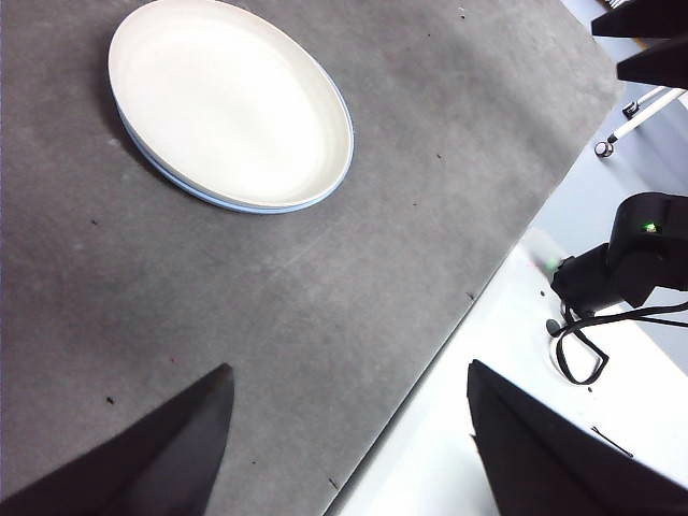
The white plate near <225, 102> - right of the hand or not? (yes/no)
no
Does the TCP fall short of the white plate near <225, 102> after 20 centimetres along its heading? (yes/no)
yes
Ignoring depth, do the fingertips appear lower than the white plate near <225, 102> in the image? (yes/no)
yes
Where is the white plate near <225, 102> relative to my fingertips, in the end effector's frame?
left: 11.1 centimetres, up: 4.9 centimetres and forward: 34.0 centimetres
